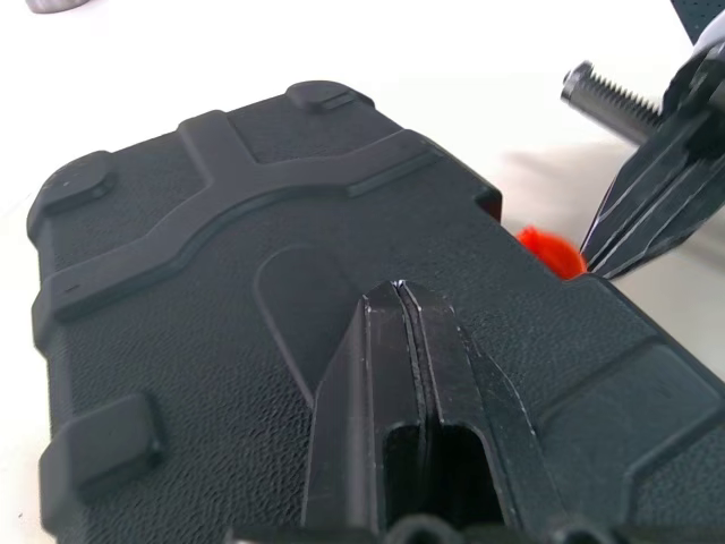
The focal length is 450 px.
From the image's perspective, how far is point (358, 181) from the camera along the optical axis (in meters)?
0.129

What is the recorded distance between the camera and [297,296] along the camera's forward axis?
10.5 centimetres

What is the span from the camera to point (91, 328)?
106 millimetres

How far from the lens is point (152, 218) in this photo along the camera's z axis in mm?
128

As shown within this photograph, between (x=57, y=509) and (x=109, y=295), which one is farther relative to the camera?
(x=109, y=295)

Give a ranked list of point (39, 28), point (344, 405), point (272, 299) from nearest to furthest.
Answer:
point (344, 405)
point (272, 299)
point (39, 28)

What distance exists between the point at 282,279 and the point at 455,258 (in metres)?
0.043

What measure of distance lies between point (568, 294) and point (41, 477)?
11.9 centimetres

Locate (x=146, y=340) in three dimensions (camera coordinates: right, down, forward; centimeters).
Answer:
(-4.9, 1.4, 10.2)

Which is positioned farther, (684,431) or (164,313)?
(164,313)

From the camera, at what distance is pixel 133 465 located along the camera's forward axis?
83mm

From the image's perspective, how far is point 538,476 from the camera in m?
0.055

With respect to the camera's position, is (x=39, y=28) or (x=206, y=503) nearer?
(x=206, y=503)

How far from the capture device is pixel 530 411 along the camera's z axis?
8.5 centimetres

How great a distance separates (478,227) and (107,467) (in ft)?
0.329

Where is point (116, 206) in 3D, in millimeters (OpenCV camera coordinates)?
(-74, -22, 134)

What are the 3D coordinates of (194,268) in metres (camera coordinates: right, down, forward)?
(-0.042, -0.003, 0.113)

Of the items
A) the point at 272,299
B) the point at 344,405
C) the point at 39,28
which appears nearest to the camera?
the point at 344,405

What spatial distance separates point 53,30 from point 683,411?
0.517 m

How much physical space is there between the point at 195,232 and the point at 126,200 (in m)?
0.035

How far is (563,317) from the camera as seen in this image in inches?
3.88

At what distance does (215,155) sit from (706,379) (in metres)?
0.140

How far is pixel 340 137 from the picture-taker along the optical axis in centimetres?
14.7
